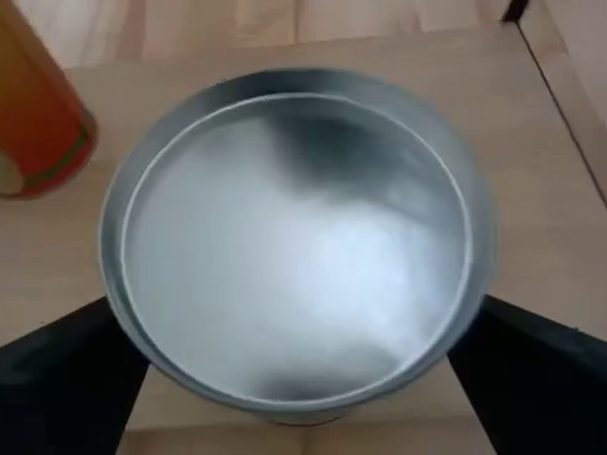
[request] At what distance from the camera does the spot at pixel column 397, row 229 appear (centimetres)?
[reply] 8.7
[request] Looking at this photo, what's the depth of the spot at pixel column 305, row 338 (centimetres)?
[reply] 7.8
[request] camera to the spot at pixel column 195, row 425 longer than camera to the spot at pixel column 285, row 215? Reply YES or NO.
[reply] YES
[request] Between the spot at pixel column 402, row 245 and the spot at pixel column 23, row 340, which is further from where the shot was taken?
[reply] spot at pixel column 402, row 245
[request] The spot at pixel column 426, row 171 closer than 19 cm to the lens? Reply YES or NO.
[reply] YES
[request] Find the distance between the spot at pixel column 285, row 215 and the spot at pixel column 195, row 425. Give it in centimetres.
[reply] 10.0
